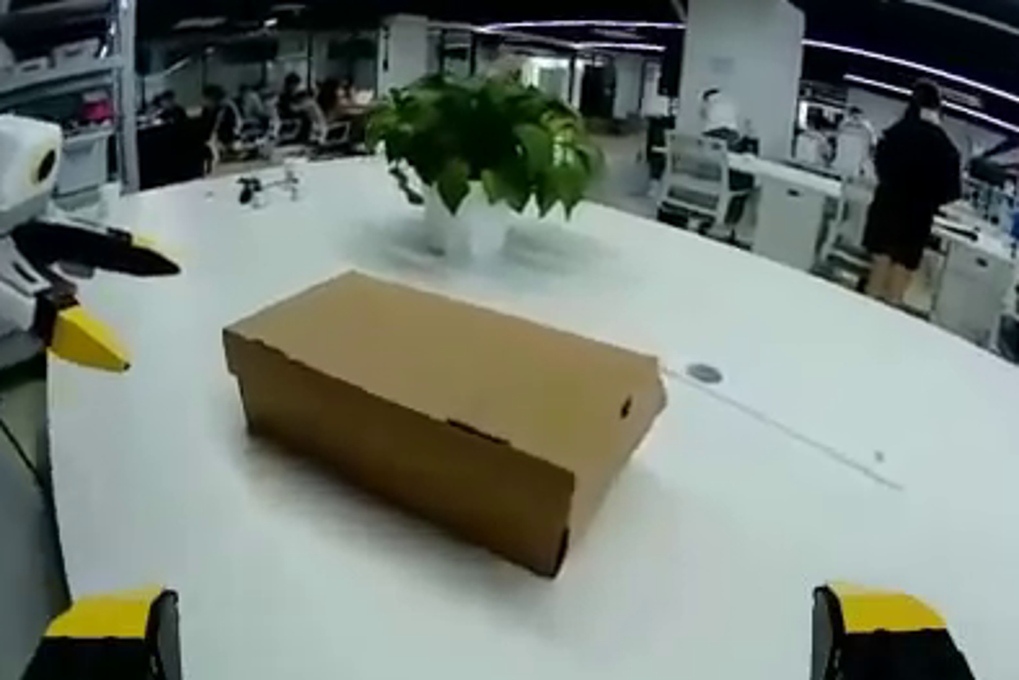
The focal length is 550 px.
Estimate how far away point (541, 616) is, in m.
0.291
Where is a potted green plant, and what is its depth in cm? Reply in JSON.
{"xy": [495, 148], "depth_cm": 74.2}
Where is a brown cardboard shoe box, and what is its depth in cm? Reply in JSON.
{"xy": [477, 417], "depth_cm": 31.0}
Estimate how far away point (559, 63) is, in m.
5.579
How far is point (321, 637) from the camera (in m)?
0.265
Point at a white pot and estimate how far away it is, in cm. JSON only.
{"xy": [471, 236], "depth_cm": 83.4}
